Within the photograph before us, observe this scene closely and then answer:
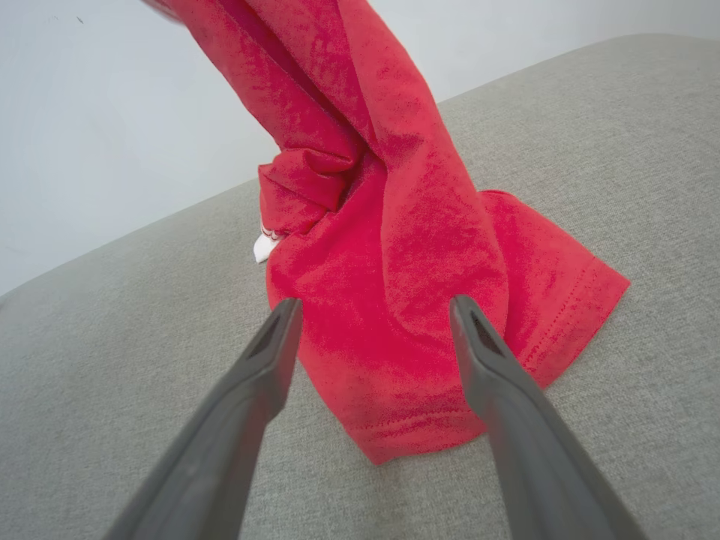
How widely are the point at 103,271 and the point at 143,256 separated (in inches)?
2.06

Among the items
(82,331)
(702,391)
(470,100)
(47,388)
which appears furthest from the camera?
(470,100)

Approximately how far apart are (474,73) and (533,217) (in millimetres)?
477

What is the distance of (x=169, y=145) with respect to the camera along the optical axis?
0.627 m

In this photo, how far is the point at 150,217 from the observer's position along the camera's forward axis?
69.4 cm

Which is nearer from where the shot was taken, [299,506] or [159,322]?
[299,506]

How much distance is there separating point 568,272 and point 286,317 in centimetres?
13.5

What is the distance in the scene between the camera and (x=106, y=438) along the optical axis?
209 mm

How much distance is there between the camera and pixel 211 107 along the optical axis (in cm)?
59.6

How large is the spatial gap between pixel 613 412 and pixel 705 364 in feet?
0.131

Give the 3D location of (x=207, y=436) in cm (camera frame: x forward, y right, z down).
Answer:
(6.7, -2.8, 3.0)

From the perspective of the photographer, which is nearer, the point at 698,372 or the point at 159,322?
the point at 698,372

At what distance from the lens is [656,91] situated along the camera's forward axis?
257mm

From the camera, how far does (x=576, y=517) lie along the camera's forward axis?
4.8 centimetres

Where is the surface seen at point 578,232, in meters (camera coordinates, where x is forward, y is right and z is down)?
(0.183, 0.114, -0.020)

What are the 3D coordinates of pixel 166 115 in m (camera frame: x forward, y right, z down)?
(0.602, -0.298, -0.239)

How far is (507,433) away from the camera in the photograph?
66 millimetres

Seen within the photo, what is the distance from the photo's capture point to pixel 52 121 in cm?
60.2

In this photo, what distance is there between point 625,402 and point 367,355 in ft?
0.352

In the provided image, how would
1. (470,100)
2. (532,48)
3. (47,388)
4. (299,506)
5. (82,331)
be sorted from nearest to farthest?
(299,506) < (47,388) < (82,331) < (470,100) < (532,48)

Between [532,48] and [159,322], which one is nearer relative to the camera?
[159,322]

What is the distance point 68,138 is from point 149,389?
59.0 cm

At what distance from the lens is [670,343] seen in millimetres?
132
